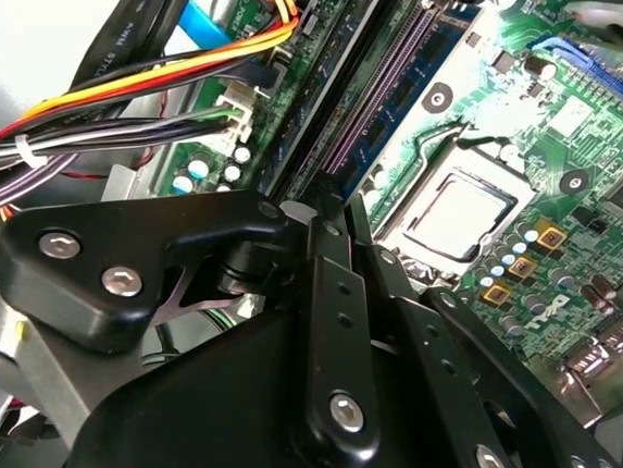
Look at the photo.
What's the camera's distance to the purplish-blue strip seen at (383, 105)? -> About 158 millimetres.
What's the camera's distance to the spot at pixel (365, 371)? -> About 76 millimetres.
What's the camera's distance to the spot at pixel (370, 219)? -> About 190 millimetres.
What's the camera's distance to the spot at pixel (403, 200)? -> About 183 millimetres.
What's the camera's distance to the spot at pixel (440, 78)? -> About 159 millimetres.
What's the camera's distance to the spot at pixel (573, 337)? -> About 239 millimetres.
